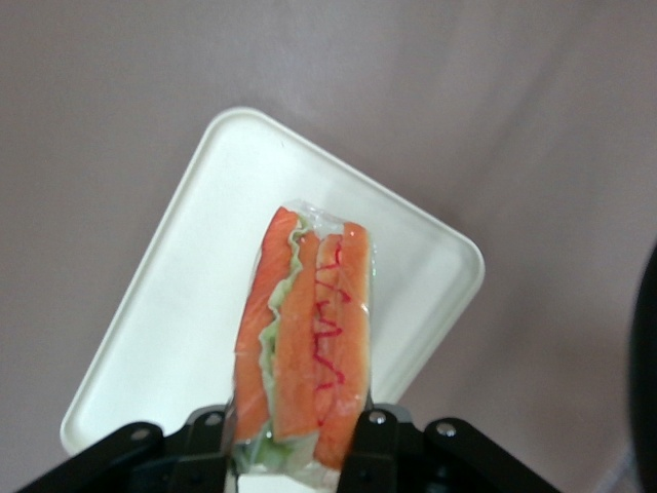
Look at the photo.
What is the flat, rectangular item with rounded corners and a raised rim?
A tray
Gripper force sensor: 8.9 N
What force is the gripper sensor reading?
The gripper force sensor reads 8.9 N.
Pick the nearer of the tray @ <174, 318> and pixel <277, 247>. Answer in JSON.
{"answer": "pixel <277, 247>"}
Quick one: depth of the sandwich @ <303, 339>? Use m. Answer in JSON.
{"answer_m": 0.139}
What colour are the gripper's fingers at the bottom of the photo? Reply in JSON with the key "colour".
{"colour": "black"}
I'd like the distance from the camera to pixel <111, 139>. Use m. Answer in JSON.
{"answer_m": 0.326}
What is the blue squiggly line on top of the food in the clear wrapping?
The squiggly line is red, not blue, and it looks like ketchup or a similar sauce.
